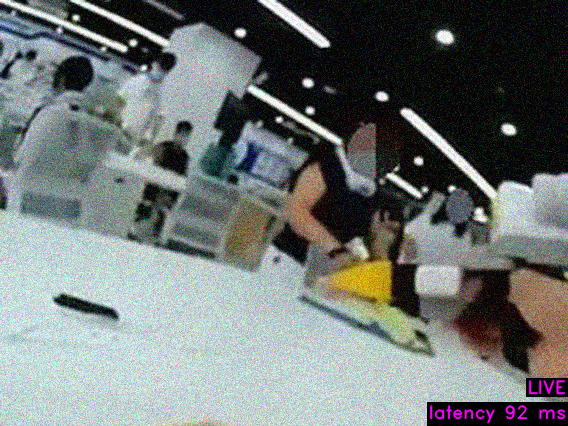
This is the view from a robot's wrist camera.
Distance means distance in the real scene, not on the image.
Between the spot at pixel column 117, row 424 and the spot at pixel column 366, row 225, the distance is 144.9cm.
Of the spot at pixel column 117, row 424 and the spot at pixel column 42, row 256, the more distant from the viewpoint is the spot at pixel column 42, row 256.
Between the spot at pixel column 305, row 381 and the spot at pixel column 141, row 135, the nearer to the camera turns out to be the spot at pixel column 305, row 381.
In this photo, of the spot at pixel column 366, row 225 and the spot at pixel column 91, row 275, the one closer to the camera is the spot at pixel column 91, row 275.
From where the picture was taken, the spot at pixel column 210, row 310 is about 98.0cm away.
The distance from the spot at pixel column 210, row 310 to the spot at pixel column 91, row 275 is 27.4cm.
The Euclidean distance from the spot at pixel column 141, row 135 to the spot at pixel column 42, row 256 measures 337.7cm.
